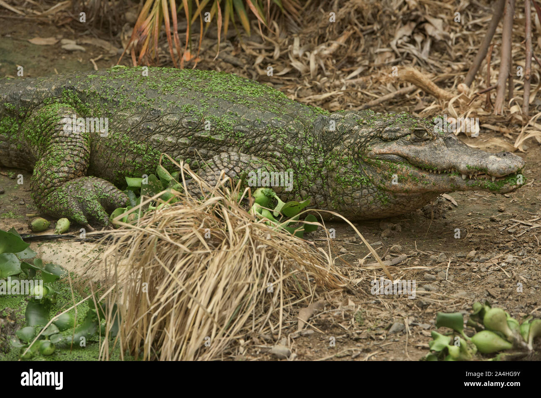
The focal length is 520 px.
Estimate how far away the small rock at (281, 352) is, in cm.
254.5
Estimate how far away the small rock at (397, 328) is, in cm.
268.5
